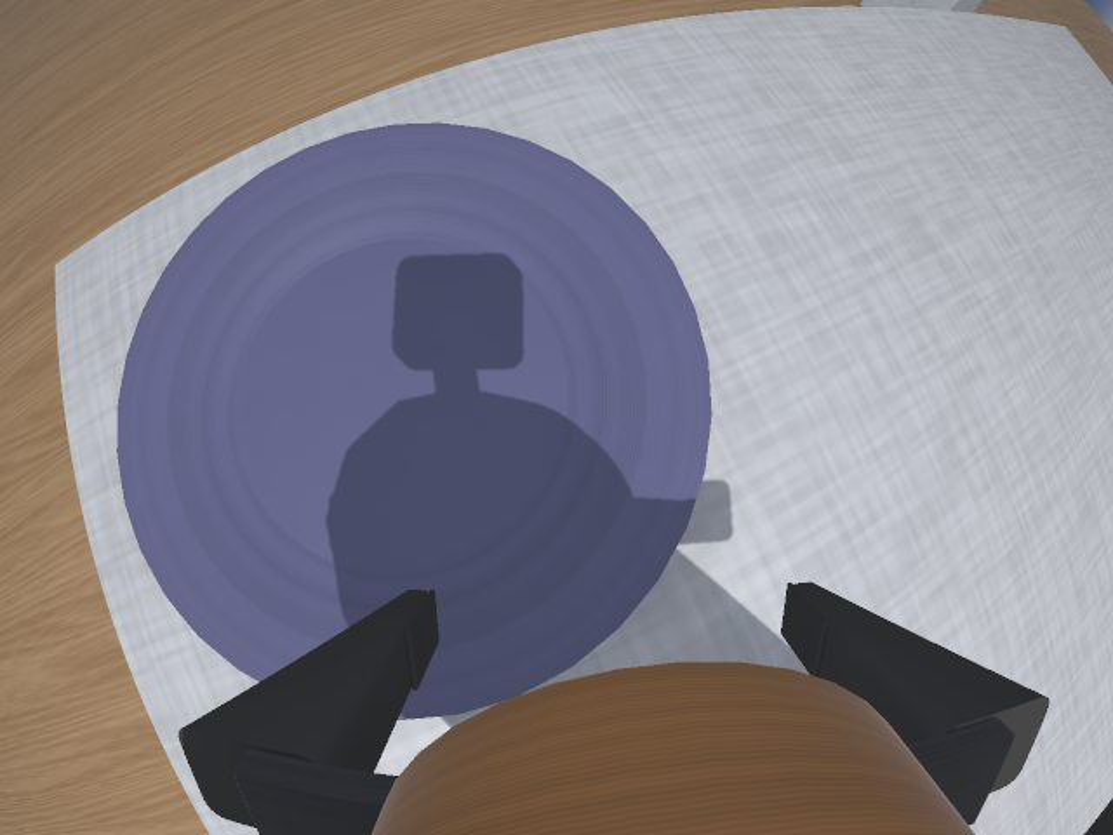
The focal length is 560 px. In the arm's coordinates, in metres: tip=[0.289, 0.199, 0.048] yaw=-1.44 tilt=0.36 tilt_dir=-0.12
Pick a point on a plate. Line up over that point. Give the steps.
Plate: pixel (416, 409)
Where the gripper would land: (586, 596)
Offset right in the picture ≈ -0.061 m
Offset up in the picture ≈ 0.067 m
Picture right, in the arm's axes = (cos(yaw), sin(yaw)) = (cos(-1.44), sin(-1.44)) = (0.130, -0.991)
Picture up, in the arm's axes = (-sin(yaw), cos(yaw)) = (0.991, 0.130)
Move = offset right · picture right + offset up · picture up = -0.061 · (0.130, -0.991) + 0.067 · (0.991, 0.130) = (0.058, 0.069) m
Goal = tip + move = (0.289, 0.199) + (0.058, 0.069) = (0.347, 0.268) m
Length of the move = √(0.058² + 0.069²) = 0.090 m
Lined up before the move (within 0.02 m)? 0.090 ≥ 0.02, so no
